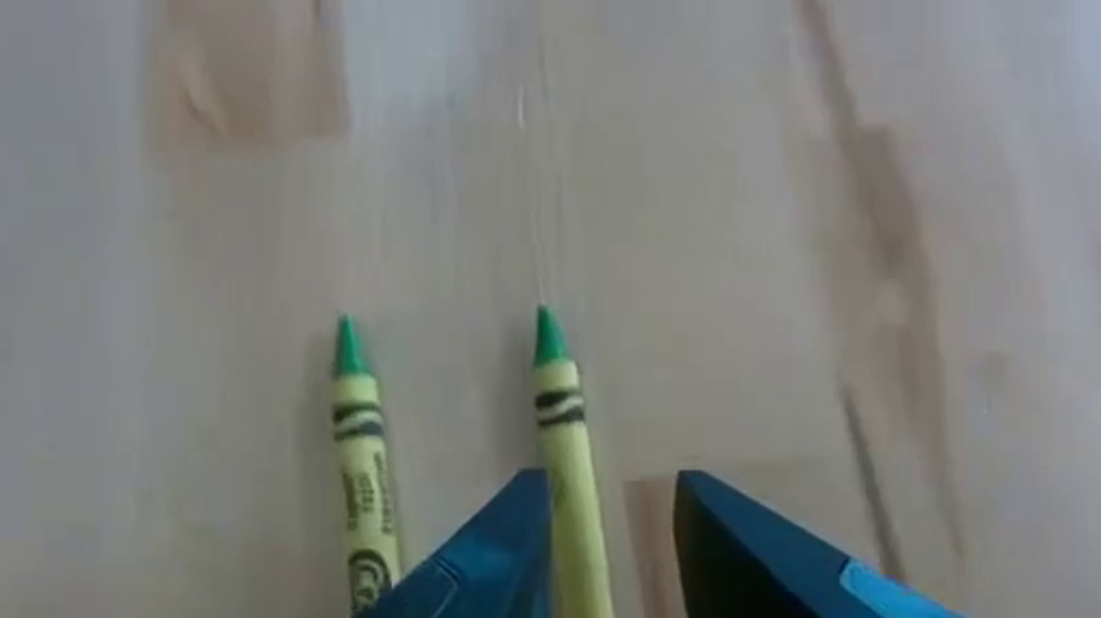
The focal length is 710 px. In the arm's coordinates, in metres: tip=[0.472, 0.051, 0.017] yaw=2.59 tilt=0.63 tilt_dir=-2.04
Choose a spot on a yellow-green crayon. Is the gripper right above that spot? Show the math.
Yellow-green crayon: pixel (577, 532)
Where the gripper would land: (627, 520)
Gap right in the picture ≈ -0.009 m
Gap up in the picture ≈ -0.002 m
Picture right, in the arm's axes = (cos(yaw), sin(yaw)) = (cos(2.59), sin(2.59)) = (-0.852, 0.524)
Picture up, in the arm's axes = (-sin(yaw), cos(yaw)) = (-0.524, -0.852)
Move = gap right × picture right + gap up × picture up = -0.009 × (-0.852, 0.524) + (-0.002) × (-0.524, -0.852) = (0.009, -0.003) m
Target = tip + move = (0.472, 0.051) + (0.009, -0.003) = (0.481, 0.048) m
Length of the move = √(0.009² + (-0.003)²) = 0.009 m
Lined up (within 0.02 m)? 0.009 < 0.02, so yes
